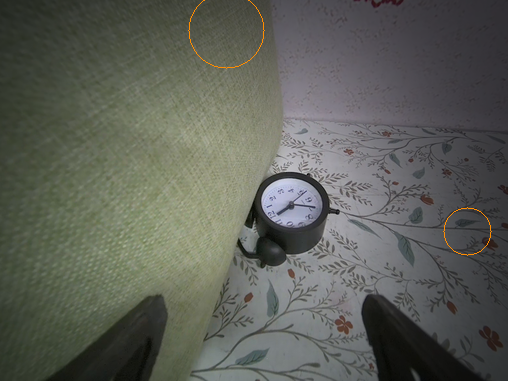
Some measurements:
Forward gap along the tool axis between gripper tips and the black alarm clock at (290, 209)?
Around 15.4 centimeters to go.
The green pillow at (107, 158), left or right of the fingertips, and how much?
Something like 6.1 centimeters left.
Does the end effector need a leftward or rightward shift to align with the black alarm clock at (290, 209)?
For the black alarm clock at (290, 209), it's right.
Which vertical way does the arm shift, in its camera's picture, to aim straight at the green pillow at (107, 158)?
Needs to go up.
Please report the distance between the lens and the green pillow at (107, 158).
About 8.3 centimeters.
